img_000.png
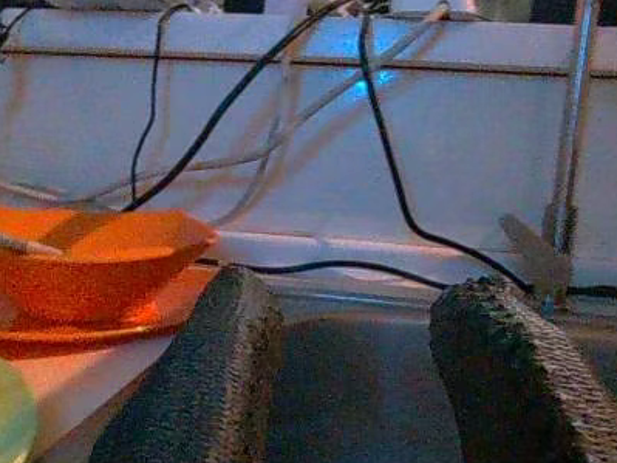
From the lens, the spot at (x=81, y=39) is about 579 millimeters away.
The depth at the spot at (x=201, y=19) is 557 millimeters.
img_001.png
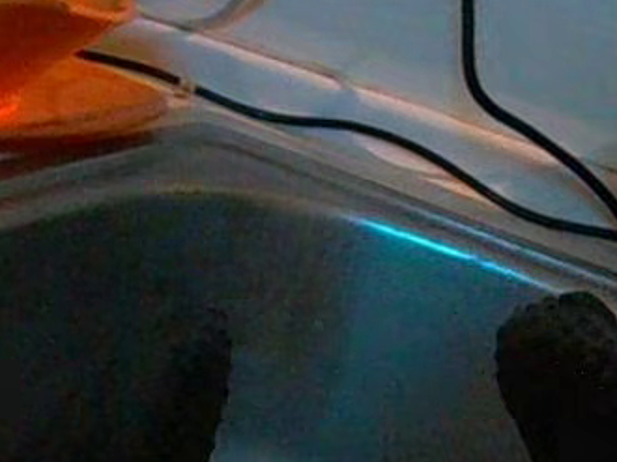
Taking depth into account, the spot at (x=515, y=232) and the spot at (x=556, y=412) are 318 millimeters apart.
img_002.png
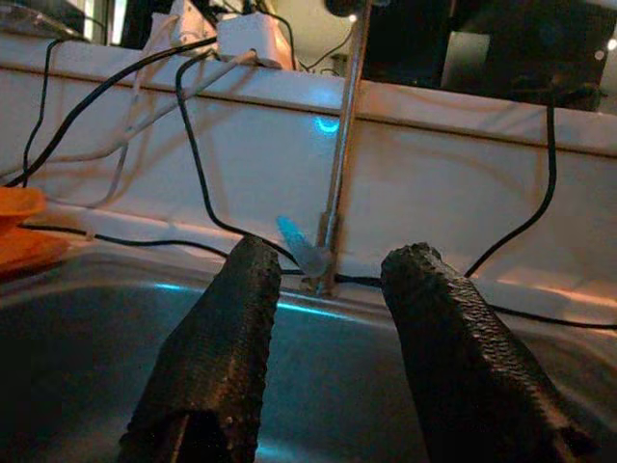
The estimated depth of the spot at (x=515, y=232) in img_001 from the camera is 393 millimeters.
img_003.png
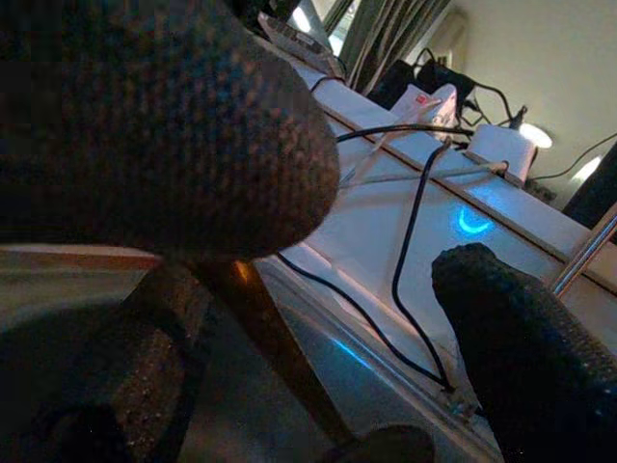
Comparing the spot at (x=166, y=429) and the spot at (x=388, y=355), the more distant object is the spot at (x=388, y=355).
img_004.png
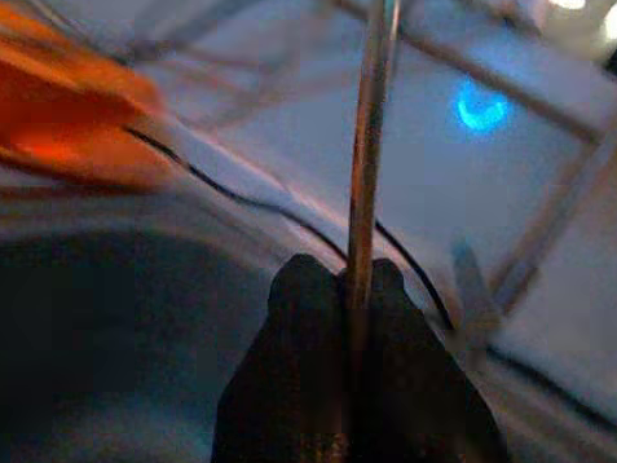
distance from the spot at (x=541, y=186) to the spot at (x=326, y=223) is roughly 176 millimeters
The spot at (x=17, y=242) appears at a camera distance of 238 millimeters.
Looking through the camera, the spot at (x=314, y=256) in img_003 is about 502 millimeters away.
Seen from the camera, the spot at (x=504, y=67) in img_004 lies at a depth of 400 millimeters.
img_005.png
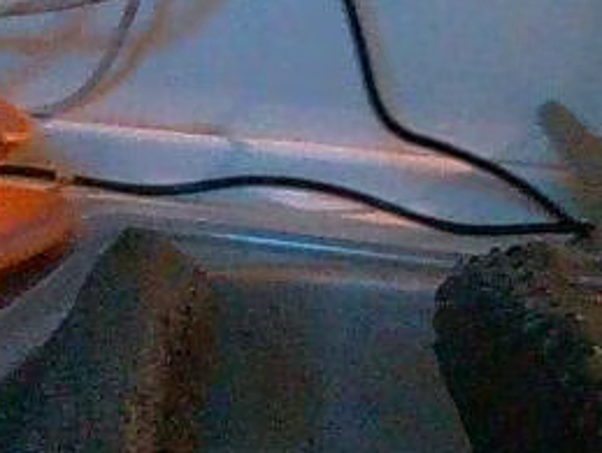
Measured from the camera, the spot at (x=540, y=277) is 93 millimeters away.
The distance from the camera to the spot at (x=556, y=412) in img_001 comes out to 85 millimeters.
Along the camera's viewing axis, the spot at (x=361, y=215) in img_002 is 448 millimeters out.
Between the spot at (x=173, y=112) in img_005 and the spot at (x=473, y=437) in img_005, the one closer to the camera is the spot at (x=473, y=437) in img_005.
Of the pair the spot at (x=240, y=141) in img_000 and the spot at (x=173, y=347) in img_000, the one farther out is the spot at (x=240, y=141) in img_000.
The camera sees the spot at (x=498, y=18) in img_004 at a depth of 390 millimeters.
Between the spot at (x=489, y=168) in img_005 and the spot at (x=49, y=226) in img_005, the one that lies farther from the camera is the spot at (x=489, y=168) in img_005.
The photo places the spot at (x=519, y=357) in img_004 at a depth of 428 millimeters.
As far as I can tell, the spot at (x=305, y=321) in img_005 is 427 millimeters from the camera.
